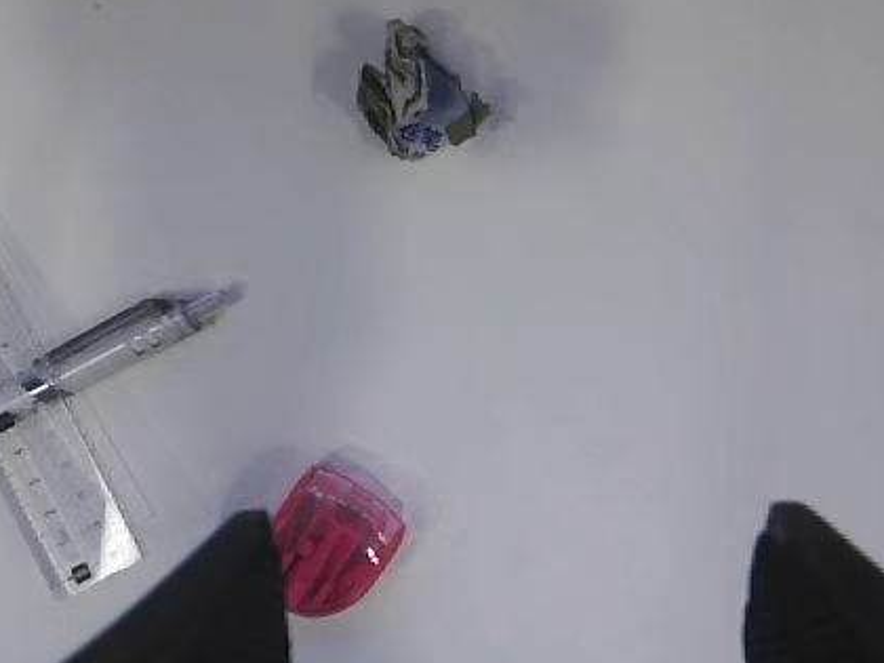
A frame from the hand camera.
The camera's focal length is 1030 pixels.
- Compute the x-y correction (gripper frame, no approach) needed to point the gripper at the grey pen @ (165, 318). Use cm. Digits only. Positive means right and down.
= (-10.0, 5.5)
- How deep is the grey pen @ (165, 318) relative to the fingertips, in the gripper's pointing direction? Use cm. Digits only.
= 18.6
